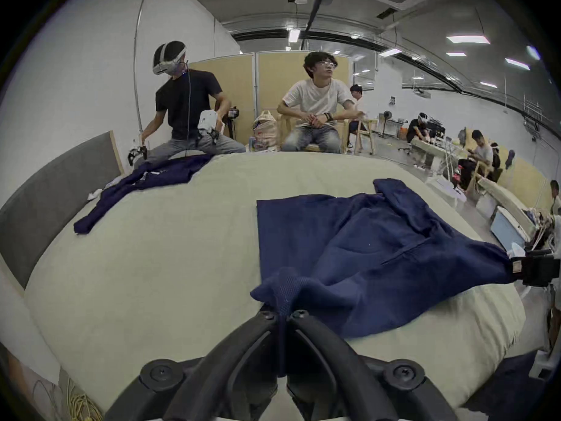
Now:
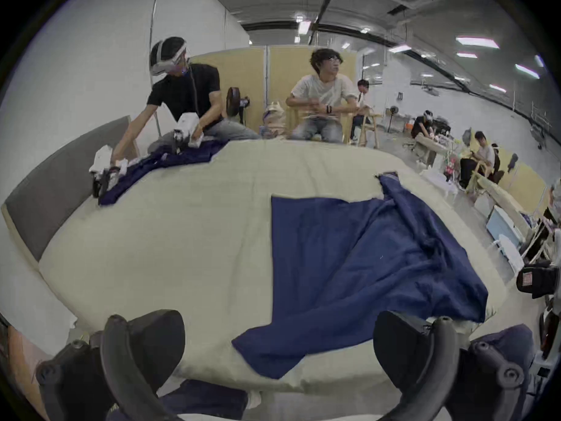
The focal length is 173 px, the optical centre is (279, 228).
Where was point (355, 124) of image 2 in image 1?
[350, 131]
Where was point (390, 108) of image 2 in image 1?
[383, 113]
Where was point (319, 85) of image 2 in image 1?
[314, 90]
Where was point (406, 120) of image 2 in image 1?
[399, 124]
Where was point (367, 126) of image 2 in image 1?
[362, 132]
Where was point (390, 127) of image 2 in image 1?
[384, 132]
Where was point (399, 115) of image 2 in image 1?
[393, 120]
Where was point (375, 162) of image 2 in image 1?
[379, 172]
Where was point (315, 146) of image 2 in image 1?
[308, 155]
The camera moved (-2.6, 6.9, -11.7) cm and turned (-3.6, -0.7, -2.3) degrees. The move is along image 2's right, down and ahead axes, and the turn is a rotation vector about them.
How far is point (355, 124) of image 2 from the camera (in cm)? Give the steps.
Same point in image 1: (350, 131)
Lens distortion: too large to triangulate
Estimated depth: about 268.6 cm
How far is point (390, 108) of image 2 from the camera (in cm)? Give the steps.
Same point in image 1: (383, 113)
Lens distortion: too large to triangulate
Estimated depth: about 486.7 cm
